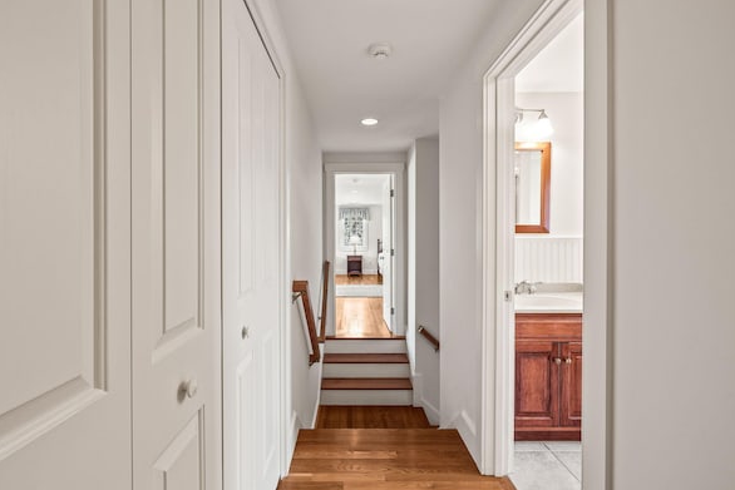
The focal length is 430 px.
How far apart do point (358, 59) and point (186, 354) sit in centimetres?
205

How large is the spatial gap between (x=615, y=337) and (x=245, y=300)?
1096 mm

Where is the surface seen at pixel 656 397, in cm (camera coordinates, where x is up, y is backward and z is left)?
(-34, -99, -65)

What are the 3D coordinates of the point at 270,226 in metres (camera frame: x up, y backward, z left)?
(0.08, -1.86, 0.43)

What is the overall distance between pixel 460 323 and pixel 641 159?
173 cm

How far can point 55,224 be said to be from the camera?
0.50 meters

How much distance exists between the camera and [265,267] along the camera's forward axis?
5.76 feet

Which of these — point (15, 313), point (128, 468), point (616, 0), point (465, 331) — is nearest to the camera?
point (15, 313)

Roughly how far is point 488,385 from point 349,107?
231 cm

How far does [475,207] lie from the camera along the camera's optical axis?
7.31ft

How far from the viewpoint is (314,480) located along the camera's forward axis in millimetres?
2069

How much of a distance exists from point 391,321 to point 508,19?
4112 millimetres

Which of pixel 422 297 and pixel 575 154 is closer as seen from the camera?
pixel 575 154

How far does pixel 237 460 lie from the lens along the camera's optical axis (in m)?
1.32

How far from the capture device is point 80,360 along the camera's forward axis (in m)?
0.55

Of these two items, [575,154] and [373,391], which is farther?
[373,391]

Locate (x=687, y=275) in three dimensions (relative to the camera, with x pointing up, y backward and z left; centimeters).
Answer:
(-6, -89, -65)

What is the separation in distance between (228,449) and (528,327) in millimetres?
2016

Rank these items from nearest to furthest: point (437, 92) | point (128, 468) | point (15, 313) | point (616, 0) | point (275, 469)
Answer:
1. point (15, 313)
2. point (128, 468)
3. point (616, 0)
4. point (275, 469)
5. point (437, 92)

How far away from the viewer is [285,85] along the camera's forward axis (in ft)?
7.07

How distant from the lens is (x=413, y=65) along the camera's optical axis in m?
2.55

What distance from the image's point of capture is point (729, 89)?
2.57 ft

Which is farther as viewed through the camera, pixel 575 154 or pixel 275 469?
pixel 575 154
